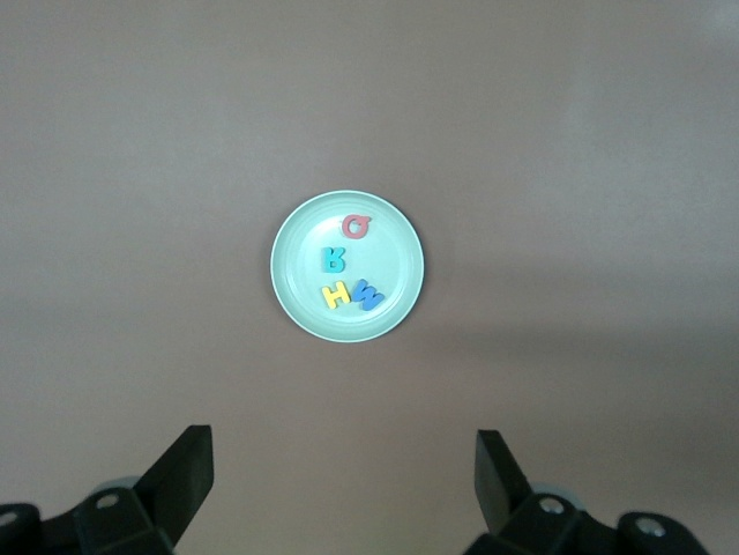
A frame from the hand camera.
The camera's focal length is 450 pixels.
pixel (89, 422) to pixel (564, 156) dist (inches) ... 29.9
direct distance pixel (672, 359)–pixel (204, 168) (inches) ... 27.3
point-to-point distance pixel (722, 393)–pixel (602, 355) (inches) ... 7.3
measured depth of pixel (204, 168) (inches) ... 23.2
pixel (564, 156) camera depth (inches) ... 23.0
